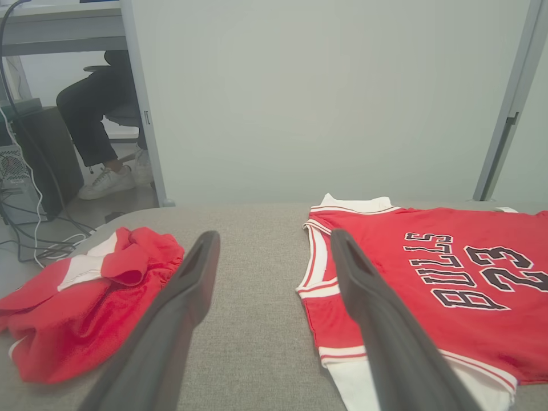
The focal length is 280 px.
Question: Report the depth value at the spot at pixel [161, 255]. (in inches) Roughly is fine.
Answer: 14 in.

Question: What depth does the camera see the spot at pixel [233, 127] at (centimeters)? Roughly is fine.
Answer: 80 cm.

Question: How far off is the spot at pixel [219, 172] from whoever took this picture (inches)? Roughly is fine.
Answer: 34 in.

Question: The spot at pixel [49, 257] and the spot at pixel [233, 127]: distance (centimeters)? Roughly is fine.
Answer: 88 cm.

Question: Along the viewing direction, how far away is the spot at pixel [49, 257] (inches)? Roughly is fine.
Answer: 41 in.

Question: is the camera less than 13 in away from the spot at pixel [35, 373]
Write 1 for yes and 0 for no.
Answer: 1

